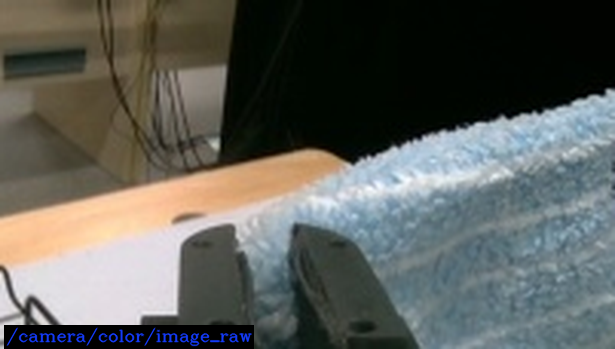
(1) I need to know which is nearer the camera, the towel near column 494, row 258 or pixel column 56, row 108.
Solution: the towel near column 494, row 258
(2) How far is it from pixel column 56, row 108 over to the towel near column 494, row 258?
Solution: around 2067 mm
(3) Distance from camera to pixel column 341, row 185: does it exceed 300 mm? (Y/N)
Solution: N
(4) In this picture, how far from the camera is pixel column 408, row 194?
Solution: around 125 mm
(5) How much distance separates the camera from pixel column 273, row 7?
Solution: around 1547 mm
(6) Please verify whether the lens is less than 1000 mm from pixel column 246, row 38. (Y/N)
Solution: N
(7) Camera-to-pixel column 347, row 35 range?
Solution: around 1617 mm
